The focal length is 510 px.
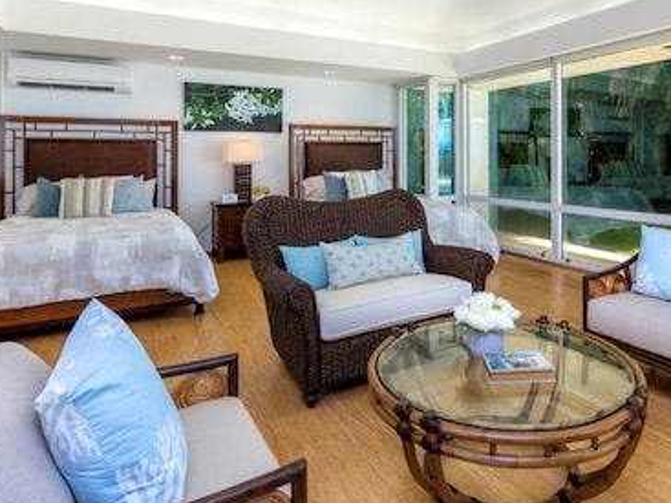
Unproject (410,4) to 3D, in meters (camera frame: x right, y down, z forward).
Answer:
(0.89, -2.92, 5.64)

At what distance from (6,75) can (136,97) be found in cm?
117

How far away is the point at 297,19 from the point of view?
5.75 meters

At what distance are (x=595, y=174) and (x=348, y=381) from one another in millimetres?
3745

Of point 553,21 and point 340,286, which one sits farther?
point 553,21

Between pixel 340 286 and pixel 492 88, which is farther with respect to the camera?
pixel 492 88

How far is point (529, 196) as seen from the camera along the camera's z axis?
5.90 metres

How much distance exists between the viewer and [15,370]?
1524 mm

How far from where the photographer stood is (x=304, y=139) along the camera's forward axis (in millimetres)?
6981

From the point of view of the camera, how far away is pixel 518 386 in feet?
6.01

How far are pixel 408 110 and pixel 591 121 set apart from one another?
3.03m

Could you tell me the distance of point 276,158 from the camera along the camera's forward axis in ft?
22.8

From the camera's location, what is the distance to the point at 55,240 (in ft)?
13.3

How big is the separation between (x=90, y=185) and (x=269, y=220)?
117 inches

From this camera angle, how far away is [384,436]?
95.8 inches

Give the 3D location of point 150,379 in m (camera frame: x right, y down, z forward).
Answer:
(-0.48, 0.33, 1.52)

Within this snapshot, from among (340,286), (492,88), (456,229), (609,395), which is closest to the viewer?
(609,395)

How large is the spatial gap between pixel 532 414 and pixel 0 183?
6.02 metres

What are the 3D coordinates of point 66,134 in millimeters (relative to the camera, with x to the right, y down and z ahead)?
(-2857, -1316, 6028)

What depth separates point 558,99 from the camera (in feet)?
17.2

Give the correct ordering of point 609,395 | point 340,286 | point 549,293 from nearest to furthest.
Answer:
point 609,395 < point 340,286 < point 549,293

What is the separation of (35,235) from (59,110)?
2447 millimetres

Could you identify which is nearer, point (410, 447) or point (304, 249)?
point (410, 447)
